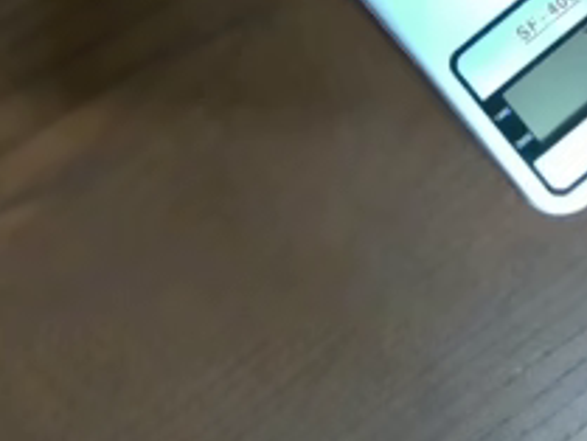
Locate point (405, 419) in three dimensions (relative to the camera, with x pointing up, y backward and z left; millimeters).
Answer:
(-62, -297, -36)

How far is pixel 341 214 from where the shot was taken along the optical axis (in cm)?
30.0

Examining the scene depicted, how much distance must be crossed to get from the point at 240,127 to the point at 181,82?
25 mm

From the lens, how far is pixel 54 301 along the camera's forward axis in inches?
12.36

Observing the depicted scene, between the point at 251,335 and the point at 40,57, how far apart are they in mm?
118

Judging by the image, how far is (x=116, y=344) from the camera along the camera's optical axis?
1.020 feet

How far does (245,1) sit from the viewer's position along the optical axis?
305mm

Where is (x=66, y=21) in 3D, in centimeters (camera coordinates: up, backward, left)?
(6.8, -31.5, 7.7)

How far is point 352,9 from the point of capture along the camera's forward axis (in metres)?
0.300

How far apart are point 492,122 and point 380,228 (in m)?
0.051

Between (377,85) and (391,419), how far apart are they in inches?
4.23

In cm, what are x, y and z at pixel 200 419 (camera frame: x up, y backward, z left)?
(-6.3, -30.6, 2.9)

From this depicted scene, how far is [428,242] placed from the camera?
29.6cm

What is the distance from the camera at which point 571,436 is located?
0.289 meters

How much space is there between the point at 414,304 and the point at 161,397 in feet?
0.285

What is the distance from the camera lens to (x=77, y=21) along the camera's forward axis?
31.4 cm

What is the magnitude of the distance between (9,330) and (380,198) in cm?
12.9

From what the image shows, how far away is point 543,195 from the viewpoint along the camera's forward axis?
0.914 ft
